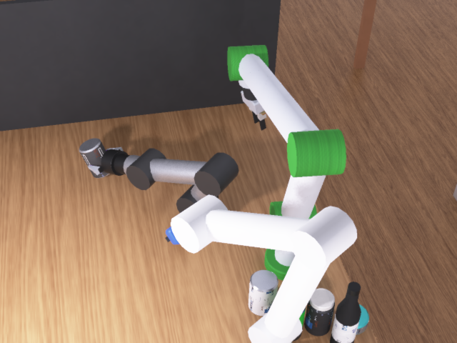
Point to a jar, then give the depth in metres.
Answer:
(319, 312), 1.722 metres

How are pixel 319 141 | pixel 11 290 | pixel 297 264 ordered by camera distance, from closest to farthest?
pixel 297 264 < pixel 319 141 < pixel 11 290

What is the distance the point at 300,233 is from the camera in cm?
130.8

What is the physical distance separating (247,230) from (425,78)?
3.226 meters

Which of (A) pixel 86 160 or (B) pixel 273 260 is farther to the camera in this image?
(A) pixel 86 160

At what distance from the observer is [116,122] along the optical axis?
244.0 centimetres

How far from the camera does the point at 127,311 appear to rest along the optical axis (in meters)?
1.837

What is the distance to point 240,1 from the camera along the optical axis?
2259mm

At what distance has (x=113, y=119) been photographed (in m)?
2.452

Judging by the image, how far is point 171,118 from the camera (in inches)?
97.07

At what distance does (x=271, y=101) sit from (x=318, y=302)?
520mm

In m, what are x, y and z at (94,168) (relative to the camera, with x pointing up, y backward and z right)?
(0.010, -2.117, -0.412)

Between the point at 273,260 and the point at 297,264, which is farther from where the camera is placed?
the point at 273,260

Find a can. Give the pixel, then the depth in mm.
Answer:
(262, 291), 1764 mm

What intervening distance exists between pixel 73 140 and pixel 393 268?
161.1 centimetres

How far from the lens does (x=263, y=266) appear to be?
196.5cm

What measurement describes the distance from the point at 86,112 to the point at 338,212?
4.349 feet

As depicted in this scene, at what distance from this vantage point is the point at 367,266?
124.25 inches

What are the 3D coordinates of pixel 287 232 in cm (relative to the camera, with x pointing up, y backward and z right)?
(-11.9, -134.5, 11.5)
